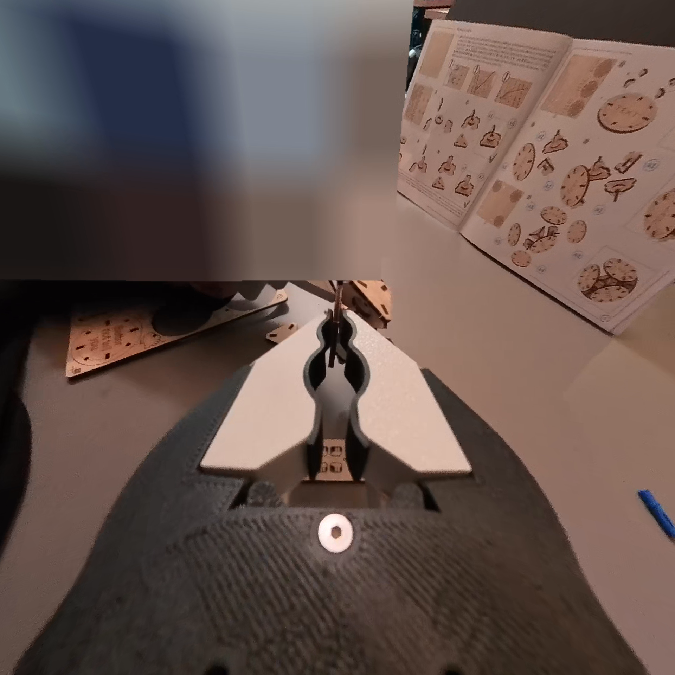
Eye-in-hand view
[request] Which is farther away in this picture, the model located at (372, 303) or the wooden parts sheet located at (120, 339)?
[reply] The wooden parts sheet.
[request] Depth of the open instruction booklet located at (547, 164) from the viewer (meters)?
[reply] About 0.259m.
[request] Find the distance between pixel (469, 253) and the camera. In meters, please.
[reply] About 0.319m.
